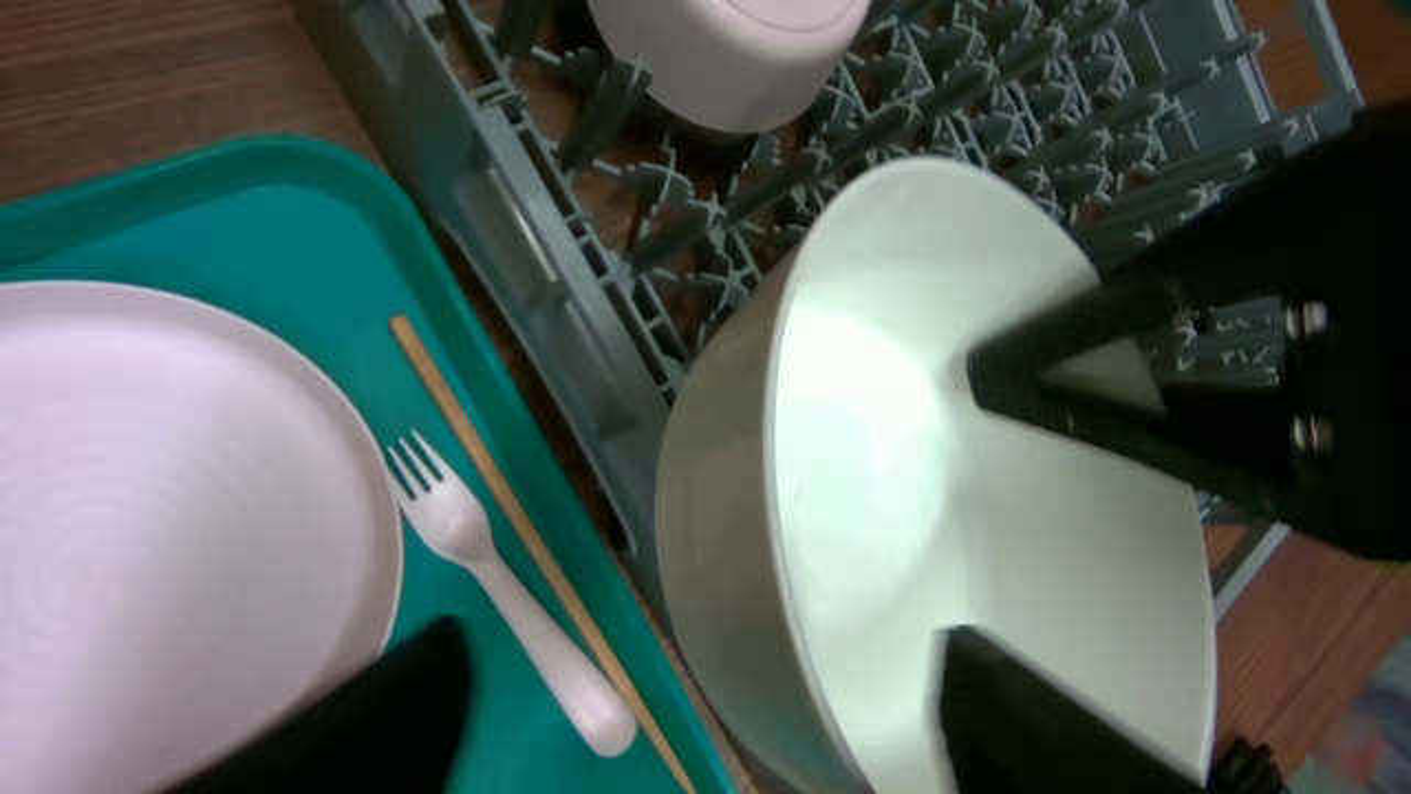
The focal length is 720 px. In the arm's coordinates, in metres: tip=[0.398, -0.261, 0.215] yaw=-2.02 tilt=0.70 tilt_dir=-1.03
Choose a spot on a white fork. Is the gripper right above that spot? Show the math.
White fork: at (437, 503)
Spot straight below the gripper: (480, 538)
Offset right in the picture ≈ -0.016 m
Offset up in the picture ≈ 0.013 m
Picture right, in the arm's axes = (cos(yaw), sin(yaw)) = (cos(-2.02), sin(-2.02)) = (-0.434, -0.901)
Picture up, in the arm's axes = (-sin(yaw), cos(yaw)) = (0.901, -0.434)
Move = offset right × picture right + offset up × picture up = -0.016 × (-0.434, -0.901) + 0.013 × (0.901, -0.434) = (0.019, 0.009) m
Target = tip + move = (0.398, -0.261) + (0.019, 0.009) = (0.417, -0.252) m
Length of the move = √(0.019² + 0.009²) = 0.021 m
Lined up (within 0.02 m)? 0.021 ≥ 0.02, so no
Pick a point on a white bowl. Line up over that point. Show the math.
White bowl: at (938, 539)
Spot straight below the gripper: (480, 538)
Offset right in the picture ≈ 0.088 m
Offset up in the picture ≈ 0.009 m
Picture right, in the arm's axes = (cos(yaw), sin(yaw)) = (cos(-2.02), sin(-2.02)) = (-0.434, -0.901)
Picture up, in the arm's axes = (-sin(yaw), cos(yaw)) = (0.901, -0.434)
Move = offset right × picture right + offset up × picture up = 0.088 × (-0.434, -0.901) + 0.009 × (0.901, -0.434) = (-0.030, -0.083) m
Target = tip + move = (0.398, -0.261) + (-0.030, -0.083) = (0.368, -0.344) m
Length of the move = √((-0.030)² + (-0.083)²) = 0.088 m
Lined up before moving (within 0.02 m)? 0.088 ≥ 0.02, so no
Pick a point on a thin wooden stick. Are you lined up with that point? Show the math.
Thin wooden stick: at (404, 331)
Spot straight below the gripper: (480, 538)
Offset right in the picture ≈ -0.032 m
Offset up in the picture ≈ 0.079 m
Picture right, in the arm's axes = (cos(yaw), sin(yaw)) = (cos(-2.02), sin(-2.02)) = (-0.434, -0.901)
Picture up, in the arm's axes = (-sin(yaw), cos(yaw)) = (0.901, -0.434)
Move = offset right × picture right + offset up × picture up = -0.032 × (-0.434, -0.901) + 0.079 × (0.901, -0.434) = (0.085, -0.005) m
Target = tip + move = (0.398, -0.261) + (0.085, -0.005) = (0.483, -0.266) m
Length of the move = √(0.085² + (-0.005)²) = 0.085 m
Lined up (within 0.02 m)? 0.085 ≥ 0.02, so no
